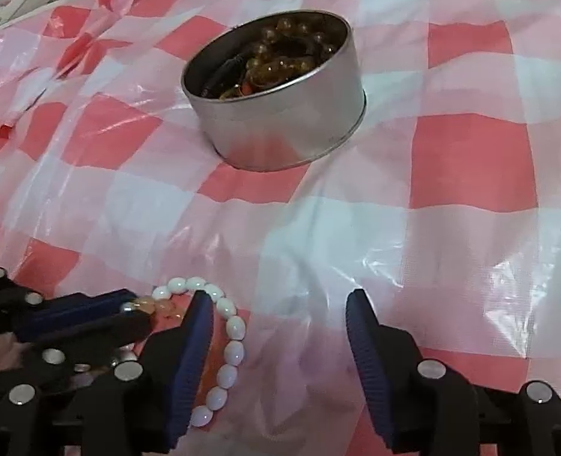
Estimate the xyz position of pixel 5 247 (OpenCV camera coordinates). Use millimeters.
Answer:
(-191, 16, 206)

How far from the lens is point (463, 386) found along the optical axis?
71 mm

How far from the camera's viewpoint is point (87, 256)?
18.1cm

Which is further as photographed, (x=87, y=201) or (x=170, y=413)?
(x=87, y=201)

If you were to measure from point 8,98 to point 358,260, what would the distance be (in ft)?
1.291

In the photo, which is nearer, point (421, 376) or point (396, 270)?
point (421, 376)

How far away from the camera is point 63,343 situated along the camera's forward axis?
0.122 meters

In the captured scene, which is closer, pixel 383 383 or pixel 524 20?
pixel 383 383

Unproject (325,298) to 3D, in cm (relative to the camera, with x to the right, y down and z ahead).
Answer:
(1.7, 2.7, 13.8)

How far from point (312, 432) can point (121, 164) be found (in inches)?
7.08

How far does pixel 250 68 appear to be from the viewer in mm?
210

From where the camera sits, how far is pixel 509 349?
0.343 ft

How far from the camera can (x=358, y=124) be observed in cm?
18.6

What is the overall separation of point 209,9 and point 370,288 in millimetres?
271

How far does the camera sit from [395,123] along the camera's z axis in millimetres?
170

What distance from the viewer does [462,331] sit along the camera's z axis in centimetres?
11.4

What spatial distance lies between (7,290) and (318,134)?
0.547ft

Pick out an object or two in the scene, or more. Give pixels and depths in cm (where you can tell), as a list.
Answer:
- white strand [227, 348]
- tin [274, 96]: 15.7 cm
